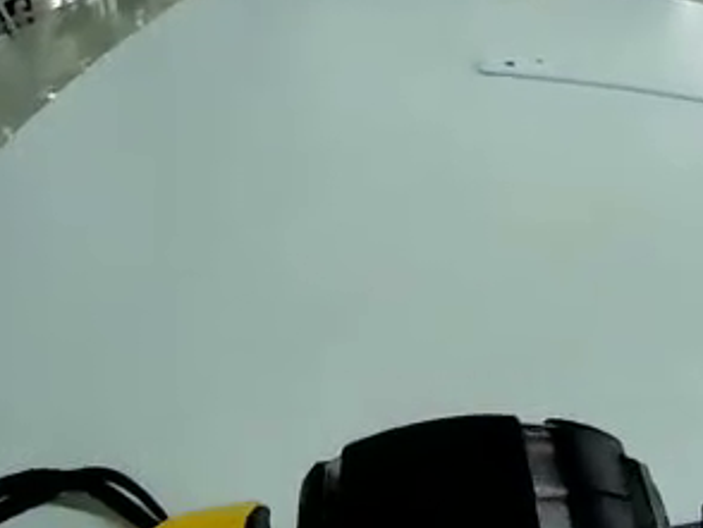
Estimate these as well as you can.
Q: Looking at this photo, what's the depth of the surface at (247, 500)? No need to be exact.
A: 172 millimetres
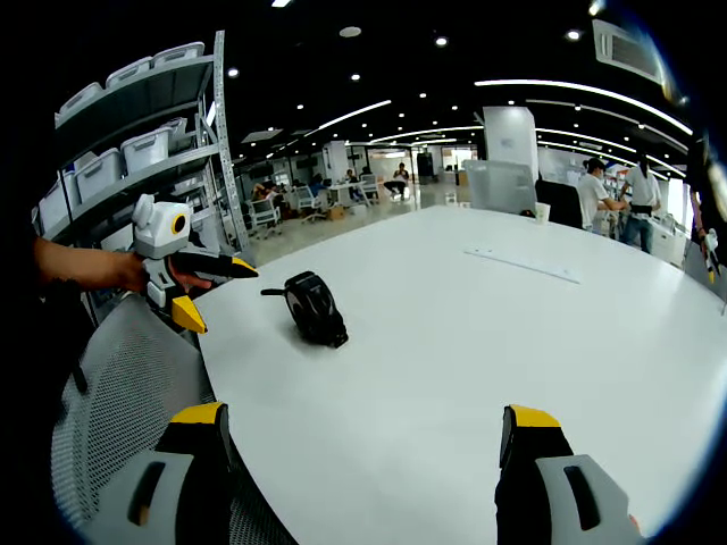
Q: Looking at this photo, what's the depth of the surface at (303, 443)? No need to be exact.
A: 188 millimetres
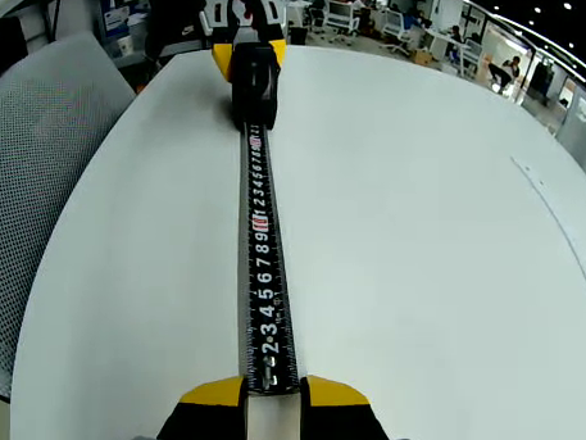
Q: Looking at this photo, what's the depth of the surface at (362, 25)? No need to be exact.
A: 3959 millimetres
